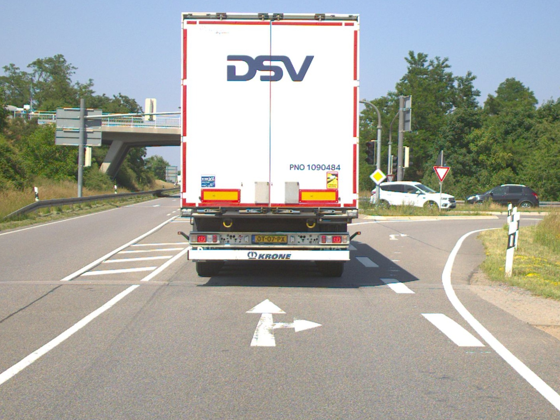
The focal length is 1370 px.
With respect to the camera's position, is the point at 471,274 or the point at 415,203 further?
the point at 415,203

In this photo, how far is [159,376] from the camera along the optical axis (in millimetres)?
10752

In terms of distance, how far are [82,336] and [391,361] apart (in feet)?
11.2

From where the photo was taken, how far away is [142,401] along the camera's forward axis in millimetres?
9578

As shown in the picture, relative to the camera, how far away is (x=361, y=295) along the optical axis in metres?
18.9

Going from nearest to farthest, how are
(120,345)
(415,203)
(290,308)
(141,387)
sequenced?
(141,387) < (120,345) < (290,308) < (415,203)

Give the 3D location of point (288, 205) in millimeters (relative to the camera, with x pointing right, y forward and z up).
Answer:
(121, 19350, 61)

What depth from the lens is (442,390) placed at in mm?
10271

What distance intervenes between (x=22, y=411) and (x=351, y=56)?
11.1 m

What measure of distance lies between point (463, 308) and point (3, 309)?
5576 millimetres

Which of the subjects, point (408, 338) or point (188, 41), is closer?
point (408, 338)

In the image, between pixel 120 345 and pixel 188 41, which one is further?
pixel 188 41

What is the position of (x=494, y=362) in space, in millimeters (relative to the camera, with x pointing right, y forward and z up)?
(1847, 11747, -1304)

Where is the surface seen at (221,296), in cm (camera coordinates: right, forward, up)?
(-80, 1884, -119)

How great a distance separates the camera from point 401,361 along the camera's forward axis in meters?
11.7

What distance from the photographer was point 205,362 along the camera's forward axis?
11670mm

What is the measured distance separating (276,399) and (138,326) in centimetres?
504

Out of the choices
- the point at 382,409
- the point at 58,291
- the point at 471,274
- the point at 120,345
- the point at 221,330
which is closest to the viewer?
the point at 382,409

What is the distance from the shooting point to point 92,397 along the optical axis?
974 cm

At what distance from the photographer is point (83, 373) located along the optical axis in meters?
10.9

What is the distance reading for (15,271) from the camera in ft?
76.6

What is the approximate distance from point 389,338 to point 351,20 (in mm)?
6909

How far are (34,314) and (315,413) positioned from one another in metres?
7.13
